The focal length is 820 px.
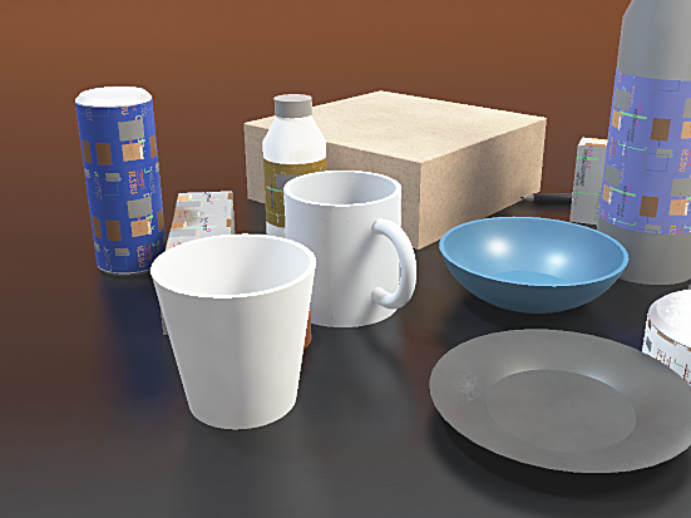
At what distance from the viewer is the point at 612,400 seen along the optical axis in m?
0.449

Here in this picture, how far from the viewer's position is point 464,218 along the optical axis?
709mm

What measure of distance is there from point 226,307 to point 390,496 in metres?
0.118

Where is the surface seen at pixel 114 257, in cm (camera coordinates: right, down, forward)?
(-17.1, -0.1, 61.0)

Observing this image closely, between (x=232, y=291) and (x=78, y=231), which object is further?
(x=78, y=231)

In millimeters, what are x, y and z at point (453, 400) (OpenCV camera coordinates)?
(58, 76, 435)

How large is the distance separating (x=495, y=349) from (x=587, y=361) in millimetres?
54

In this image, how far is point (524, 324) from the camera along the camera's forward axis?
0.544 m

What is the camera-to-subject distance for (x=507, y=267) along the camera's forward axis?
617 mm

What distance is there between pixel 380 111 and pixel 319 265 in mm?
321

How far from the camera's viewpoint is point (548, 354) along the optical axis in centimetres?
48.7

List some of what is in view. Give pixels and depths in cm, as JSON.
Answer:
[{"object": "cup", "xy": [237, 333], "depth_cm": 40.1}, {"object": "bowl", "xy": [532, 262], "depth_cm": 61.9}, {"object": "mug", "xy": [351, 245], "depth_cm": 51.9}]

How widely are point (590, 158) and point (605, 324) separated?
8.11 inches

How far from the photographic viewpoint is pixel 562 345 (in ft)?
1.614

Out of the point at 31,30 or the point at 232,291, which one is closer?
the point at 232,291

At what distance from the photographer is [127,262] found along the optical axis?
61.2cm

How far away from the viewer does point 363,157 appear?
0.675m

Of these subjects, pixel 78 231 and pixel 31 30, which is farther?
pixel 31 30
